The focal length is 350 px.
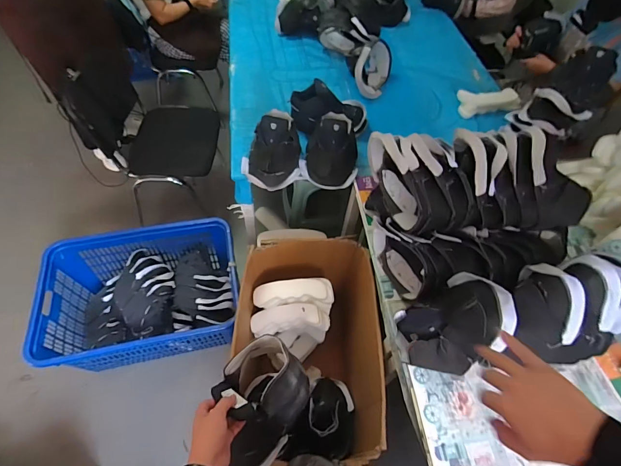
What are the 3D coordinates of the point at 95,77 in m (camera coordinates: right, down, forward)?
(-0.927, -0.669, 1.494)

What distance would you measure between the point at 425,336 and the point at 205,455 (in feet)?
1.679

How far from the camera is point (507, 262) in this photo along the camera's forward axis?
0.877m

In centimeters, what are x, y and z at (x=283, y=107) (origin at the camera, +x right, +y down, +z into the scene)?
(-11.0, -51.0, 141.0)

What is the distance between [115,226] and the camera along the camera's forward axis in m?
2.030

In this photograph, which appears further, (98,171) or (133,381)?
(98,171)

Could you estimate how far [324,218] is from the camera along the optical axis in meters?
1.818

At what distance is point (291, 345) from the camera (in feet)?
4.878

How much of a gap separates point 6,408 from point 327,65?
2012 mm

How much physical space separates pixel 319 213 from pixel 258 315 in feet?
2.243

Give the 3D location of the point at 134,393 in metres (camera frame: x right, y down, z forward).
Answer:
(-0.820, 0.747, 1.629)

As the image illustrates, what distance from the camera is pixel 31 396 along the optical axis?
1416mm

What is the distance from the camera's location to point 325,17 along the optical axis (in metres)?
1.591

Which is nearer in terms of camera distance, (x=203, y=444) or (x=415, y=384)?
(x=203, y=444)

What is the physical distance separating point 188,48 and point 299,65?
0.927 metres

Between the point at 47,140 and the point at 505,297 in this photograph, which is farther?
the point at 47,140

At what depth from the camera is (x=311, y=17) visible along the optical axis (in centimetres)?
164.6

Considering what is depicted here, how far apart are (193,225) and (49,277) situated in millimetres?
578

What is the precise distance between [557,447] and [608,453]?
4.5cm

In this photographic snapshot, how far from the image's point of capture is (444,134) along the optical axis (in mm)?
1435

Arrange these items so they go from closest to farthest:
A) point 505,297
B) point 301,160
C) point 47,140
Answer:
point 505,297 → point 301,160 → point 47,140

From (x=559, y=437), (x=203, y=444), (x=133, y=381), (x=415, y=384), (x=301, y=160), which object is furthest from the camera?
(x=133, y=381)

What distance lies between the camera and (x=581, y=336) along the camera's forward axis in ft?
2.623
